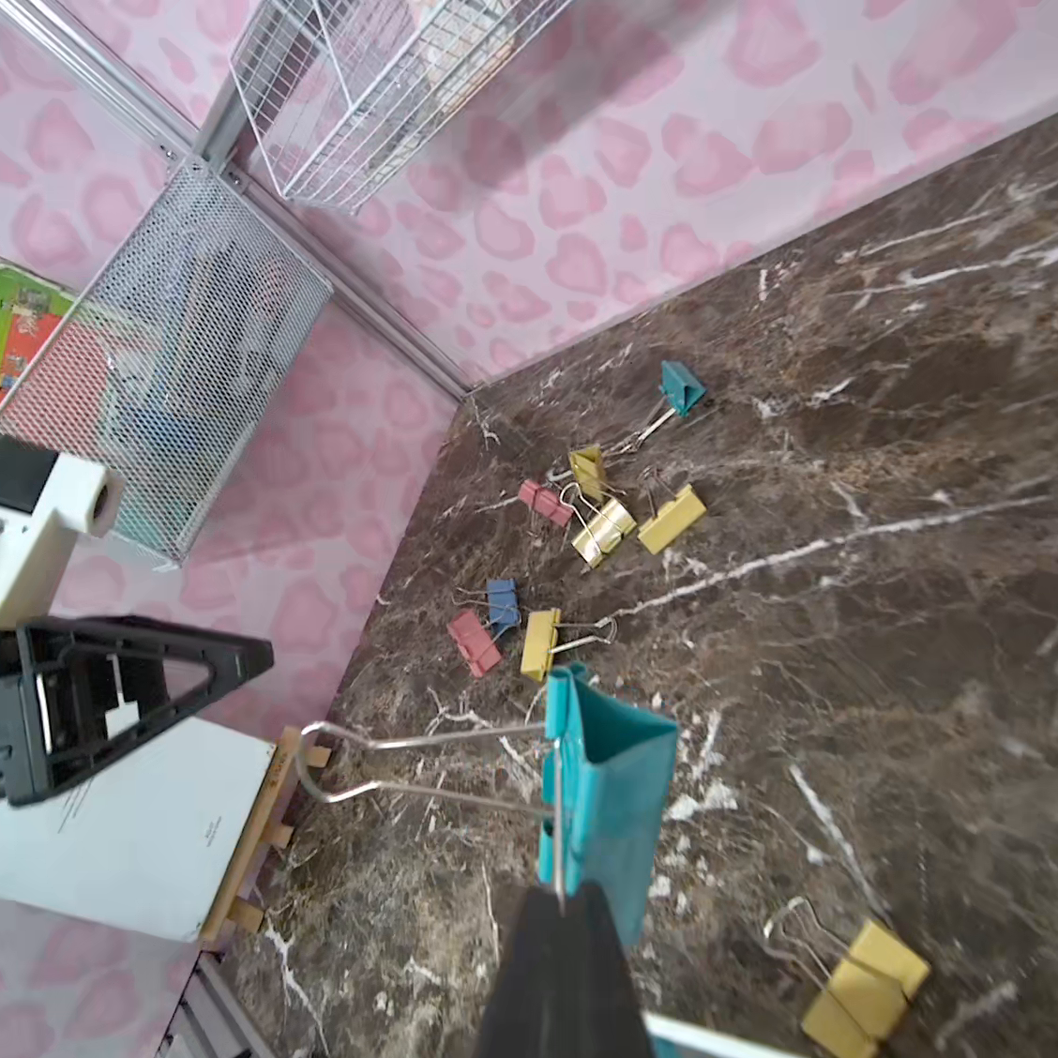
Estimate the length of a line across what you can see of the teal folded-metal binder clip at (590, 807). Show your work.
Real size ≈ 2.3 cm
Edge pixels: (547, 805), (662, 812)
Size in the image = √((662 - 547)² + (812 - 805)²) = 115 px
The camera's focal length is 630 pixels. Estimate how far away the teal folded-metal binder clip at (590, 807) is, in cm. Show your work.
Distance from the camera = focal length · real size / size in the image = 630 · 2.3 / 115 = 12.6 cm
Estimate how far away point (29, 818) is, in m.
0.545
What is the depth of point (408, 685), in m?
0.646
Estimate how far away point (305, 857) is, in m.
0.633
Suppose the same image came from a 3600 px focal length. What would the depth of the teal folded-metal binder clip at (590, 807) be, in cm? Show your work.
Distance from the camera = focal length · real size / size in the image = 3600 · 2.3 / 115 = 72.0 cm
